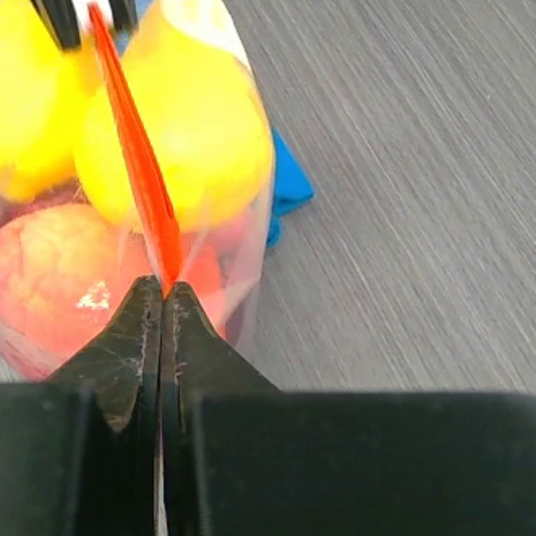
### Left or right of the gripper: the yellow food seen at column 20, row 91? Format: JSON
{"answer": "left"}

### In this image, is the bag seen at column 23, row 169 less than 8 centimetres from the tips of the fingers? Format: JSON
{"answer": false}

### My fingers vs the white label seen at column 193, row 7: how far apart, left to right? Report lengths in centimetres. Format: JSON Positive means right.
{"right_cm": 0.8}

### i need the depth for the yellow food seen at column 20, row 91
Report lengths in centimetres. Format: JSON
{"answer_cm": 23.3}

